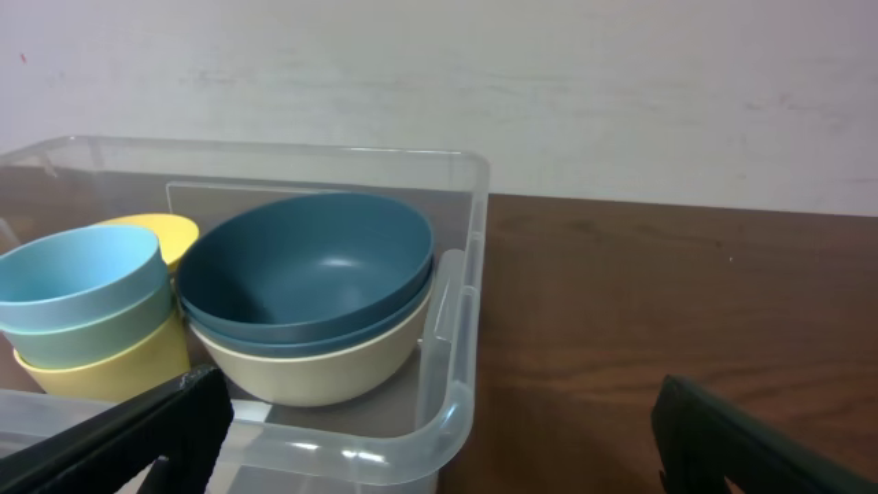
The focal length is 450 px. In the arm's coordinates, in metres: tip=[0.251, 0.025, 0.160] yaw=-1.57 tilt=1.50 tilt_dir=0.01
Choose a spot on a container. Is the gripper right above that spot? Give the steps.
Container: at (371, 445)
Spot straight below the gripper: below the picture
Error right in the picture: about -0.020 m
Error up in the picture: about 0.018 m
Picture right, in the arm's axes = (cos(yaw), sin(yaw)) = (cos(-1.57), sin(-1.57)) = (0.001, -1.000)
Picture up, in the arm's axes = (-sin(yaw), cos(yaw)) = (1.000, 0.001)
Move = error right * picture right + error up * picture up = -0.020 * (0.001, -1.000) + 0.018 * (1.000, 0.001) = (0.018, 0.020) m
Goal = tip + move = (0.251, 0.025) + (0.018, 0.020) = (0.269, 0.045) m
Length of the move = sqrt(0.018^2 + 0.020^2) = 0.027 m
Lined up (within 0.02 m)? 0.027 >= 0.02, so no
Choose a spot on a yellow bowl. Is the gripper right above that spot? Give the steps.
Yellow bowl: at (129, 372)
Spot straight below the gripper: below the picture
Error right in the picture: about -0.163 m
Error up in the picture: about 0.100 m
Picture right, in the arm's axes = (cos(yaw), sin(yaw)) = (cos(-1.57), sin(-1.57)) = (0.001, -1.000)
Picture up, in the arm's axes = (-sin(yaw), cos(yaw)) = (1.000, 0.001)
Move = error right * picture right + error up * picture up = -0.163 * (0.001, -1.000) + 0.100 * (1.000, 0.001) = (0.100, 0.163) m
Goal = tip + move = (0.251, 0.025) + (0.100, 0.163) = (0.351, 0.188) m
Length of the move = sqrt(0.100^2 + 0.163^2) = 0.191 m
Lined up (within 0.02 m)? 0.191 >= 0.02, so no
